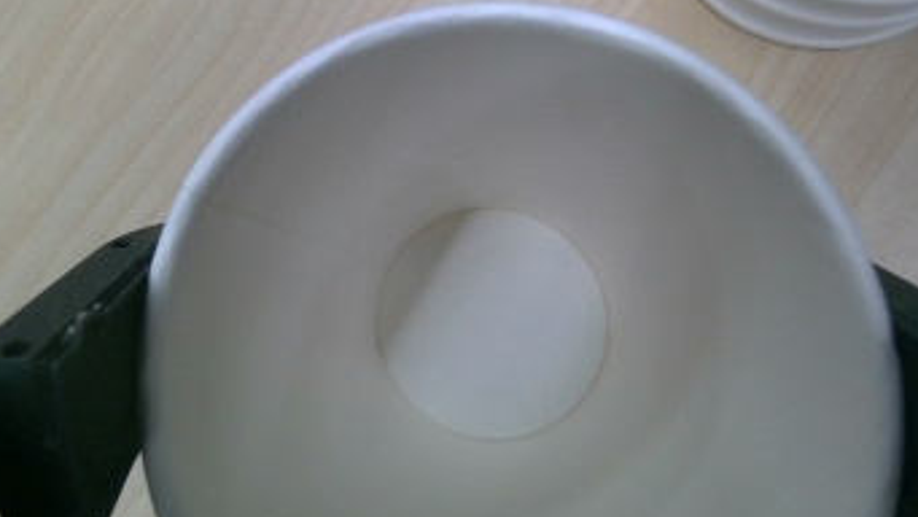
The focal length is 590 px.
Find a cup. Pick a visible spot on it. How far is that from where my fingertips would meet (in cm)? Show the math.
Where the fingertips would meet: at (448, 246), depth ~ 11.4 cm
Cup: at (518, 311), depth ~ 11.9 cm
Forward = object depth - fingertip depth = 11.9 - 11.4 = 0.5 cm
Right of the fingertips ~ 1.5 cm
Down from the fingertips ~ 1.3 cm
Distance = sqrt(forward**2 + right**2 + down**2) = sqrt(0.5**2 + 1.5**2 + 1.3**2) = 2.0 cm
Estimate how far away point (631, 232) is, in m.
0.092
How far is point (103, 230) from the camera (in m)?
0.178
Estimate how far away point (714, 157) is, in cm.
6.7
